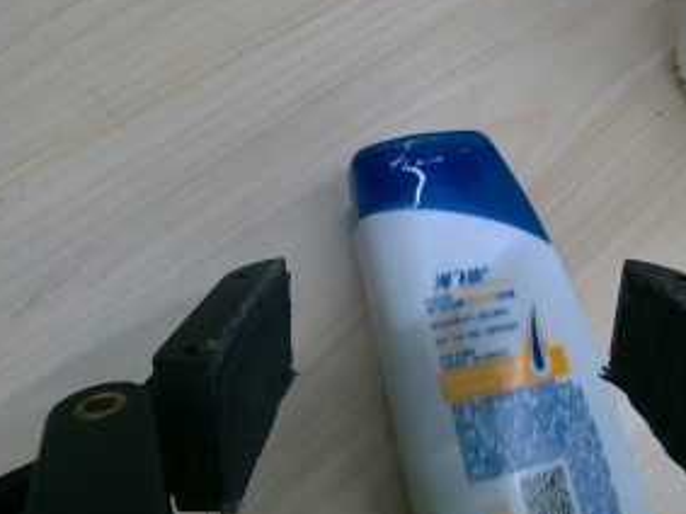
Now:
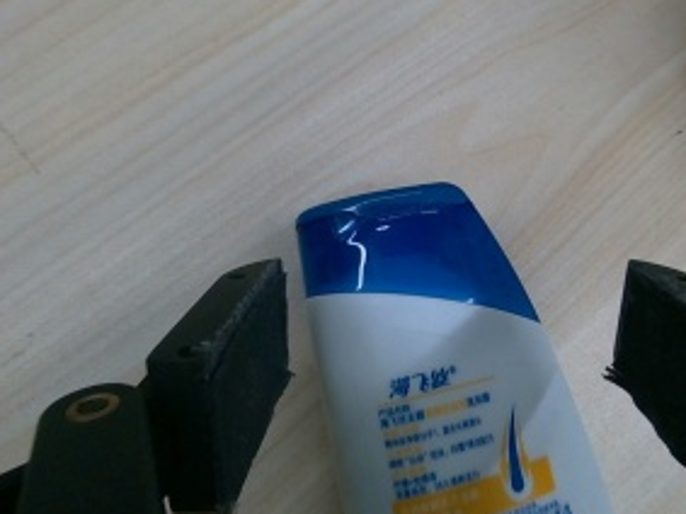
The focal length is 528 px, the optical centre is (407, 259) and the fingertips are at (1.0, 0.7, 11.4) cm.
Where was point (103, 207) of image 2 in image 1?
[177, 158]
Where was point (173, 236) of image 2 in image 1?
[237, 184]
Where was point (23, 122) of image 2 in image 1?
[112, 88]
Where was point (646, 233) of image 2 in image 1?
[634, 194]
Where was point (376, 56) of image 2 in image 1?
[408, 46]
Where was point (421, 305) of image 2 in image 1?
[461, 219]
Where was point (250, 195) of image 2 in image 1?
[303, 152]
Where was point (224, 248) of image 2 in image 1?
[280, 195]
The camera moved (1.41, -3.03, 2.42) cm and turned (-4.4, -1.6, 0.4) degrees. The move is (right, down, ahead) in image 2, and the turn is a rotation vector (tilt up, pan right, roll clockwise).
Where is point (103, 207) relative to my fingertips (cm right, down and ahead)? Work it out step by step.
In image 1: (177, 158)
Lens distortion: small
With the camera's turn undone = (177, 158) rotated by (4.4, 1.6, -0.4) degrees = (190, 118)
Disparity in y = 118 - 207 = -89 px
Pixels from centre = 118 - 259 = -141 px
Depth = (focal length · move down - pixels from centre · move ahead) / disparity = (528 · (-3.03) - (-141) · 2.42) / (-89) = (-1599.84 - (-341.22)) / (-89) = -1258.62 / (-89) = 14.1 cm
Right of the camera = (x - centre x) · depth / focal length = (103 - 407) · 14.1 / 528 = -8.1 cm
Down from the camera = (y - centre y) · depth / focal length = (207 - 259) · 14.1 / 528 = -1.4 cm
From the fingertips = (right, down, depth) - fingertips = (-8.1, -1.4, 14.1) - (1.0, 0.7, 11.4) = (-9.1, -2.1, 2.7) cm
Would closing now pinch that exact spot? no
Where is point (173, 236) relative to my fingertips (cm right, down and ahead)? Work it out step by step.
In image 1: (237, 184)
Lens distortion: small
With the camera's turn undone = (237, 184) rotated by (4.4, 1.6, -0.4) degrees = (250, 144)
Disparity in y = 144 - 236 = -92 px
Pixels from centre = 144 - 259 = -115 px
Depth = (focal length · move down - pixels from centre · move ahead) / disparity = (528 · (-3.03) - (-115) · 2.42) / (-92) = (-1599.84 - (-278.3)) / (-92) = -1321.54 / (-92) = 14.4 cm
Right of the camera = (x - centre x) · depth / focal length = (173 - 407) · 14.4 / 528 = -6.4 cm
Down from the camera = (y - centre y) · depth / focal length = (236 - 259) · 14.4 / 528 = -0.6 cm
From the fingertips = (right, down, depth) - fingertips = (-6.4, -0.6, 14.4) - (1.0, 0.7, 11.4) = (-7.4, -1.3, 3.0) cm
Would closing now pinch that exact spot? no
